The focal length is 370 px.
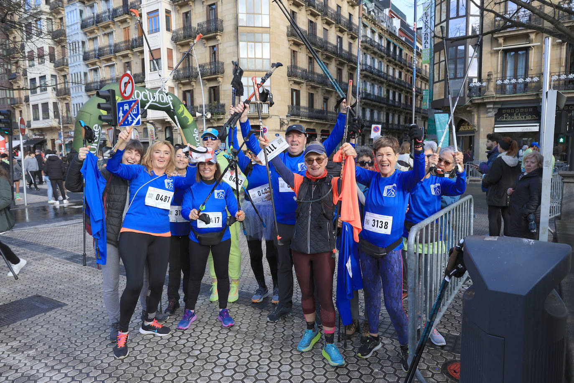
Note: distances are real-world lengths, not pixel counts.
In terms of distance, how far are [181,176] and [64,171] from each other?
14783 millimetres

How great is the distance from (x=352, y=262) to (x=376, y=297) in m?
0.39

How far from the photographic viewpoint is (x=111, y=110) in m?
4.48

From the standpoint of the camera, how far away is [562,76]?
23.8 m

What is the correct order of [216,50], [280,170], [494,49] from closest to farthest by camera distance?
[280,170], [494,49], [216,50]

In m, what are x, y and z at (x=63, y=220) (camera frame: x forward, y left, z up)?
(11.88, 7.16, -0.92)

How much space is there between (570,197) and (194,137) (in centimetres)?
1292

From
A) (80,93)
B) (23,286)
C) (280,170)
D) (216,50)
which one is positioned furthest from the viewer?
(80,93)

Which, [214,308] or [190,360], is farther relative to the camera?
[214,308]

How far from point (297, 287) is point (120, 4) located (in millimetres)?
43506

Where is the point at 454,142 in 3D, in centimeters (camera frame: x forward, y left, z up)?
(496, -224, 65)

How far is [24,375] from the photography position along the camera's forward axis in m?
3.36

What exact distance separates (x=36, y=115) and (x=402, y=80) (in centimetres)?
5255

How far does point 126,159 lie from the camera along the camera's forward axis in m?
4.01

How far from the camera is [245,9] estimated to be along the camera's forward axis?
1248 inches

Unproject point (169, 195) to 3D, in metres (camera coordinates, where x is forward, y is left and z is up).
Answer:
(3.94, 1.25, -0.04)

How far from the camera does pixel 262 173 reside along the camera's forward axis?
4.77 metres

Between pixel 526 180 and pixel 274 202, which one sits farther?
pixel 526 180

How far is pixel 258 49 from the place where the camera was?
32125mm

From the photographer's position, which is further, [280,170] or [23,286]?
[23,286]

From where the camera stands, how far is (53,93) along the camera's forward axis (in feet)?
154

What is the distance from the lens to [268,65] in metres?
32.3

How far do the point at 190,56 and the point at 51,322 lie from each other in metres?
34.1
